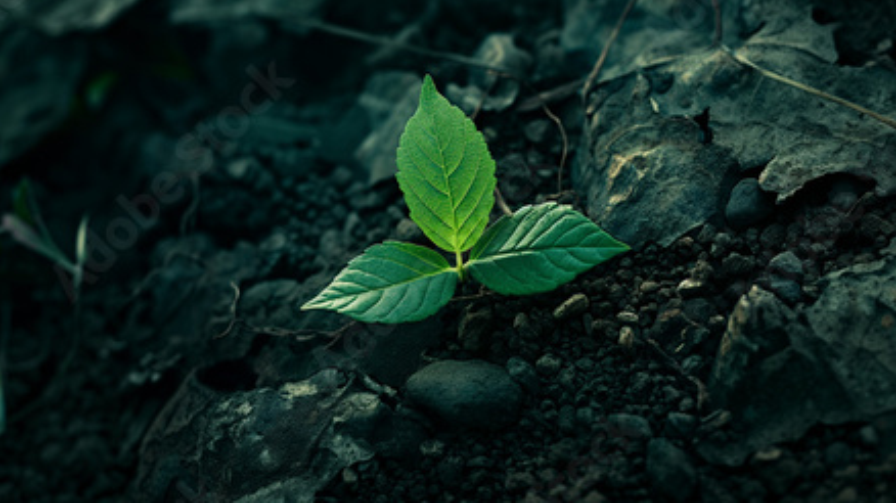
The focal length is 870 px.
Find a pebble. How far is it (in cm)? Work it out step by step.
Position in the image: (467, 393)
Opposite edges: (406, 383), (520, 403)
Apparent span = sqrt((520 - 406)^2 + (403 - 383)^2) = 116 px
True span ≈ 2.3 cm
Distance from the camera = focal length * true span / apparent span = 870 * 2.3 / 116 = 17.2 cm
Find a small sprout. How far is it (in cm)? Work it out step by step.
Position in the image: (459, 232)
Opposite edges: (307, 305), (569, 207)
Apparent span = sqrt((569 - 307)^2 + (305 - 207)^2) = 280 px
True span ≈ 5.9 cm
Distance from the camera = focal length * true span / apparent span = 870 * 5.9 / 280 = 18.3 cm
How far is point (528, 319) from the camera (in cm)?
18.5
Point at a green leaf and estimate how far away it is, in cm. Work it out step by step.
Position in the image: (444, 172)
Opposite edges: (426, 76), (461, 252)
Apparent span = sqrt((461 - 426)^2 + (252 - 76)^2) = 179 px
True span ≈ 3.8 cm
Distance from the camera = focal length * true span / apparent span = 870 * 3.8 / 179 = 18.5 cm
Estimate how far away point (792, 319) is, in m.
0.165
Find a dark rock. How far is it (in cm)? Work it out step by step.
Position in the image: (649, 170)
Opposite edges: (594, 115), (700, 225)
Apparent span = sqrt((700 - 594)^2 + (225 - 115)^2) = 153 px
True span ≈ 3.5 cm
Distance from the camera = focal length * true span / apparent span = 870 * 3.5 / 153 = 19.9 cm
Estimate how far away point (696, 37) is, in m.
0.224
